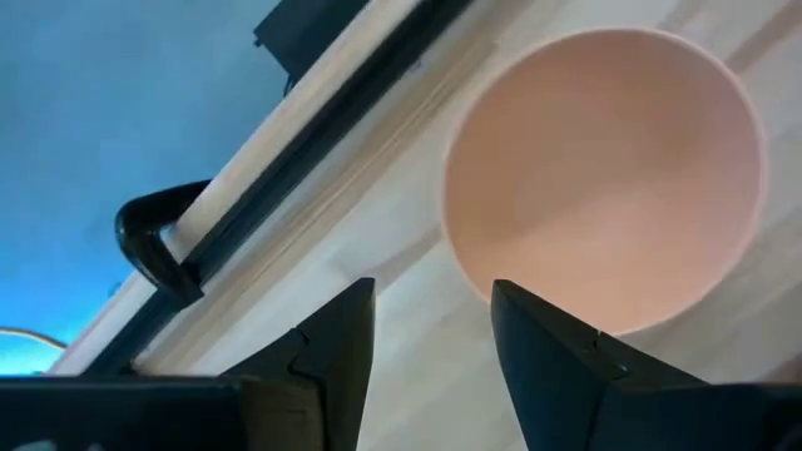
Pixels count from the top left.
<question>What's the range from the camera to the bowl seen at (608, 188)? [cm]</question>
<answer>24.4</answer>
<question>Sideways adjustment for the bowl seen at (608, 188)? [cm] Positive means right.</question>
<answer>11.3</answer>
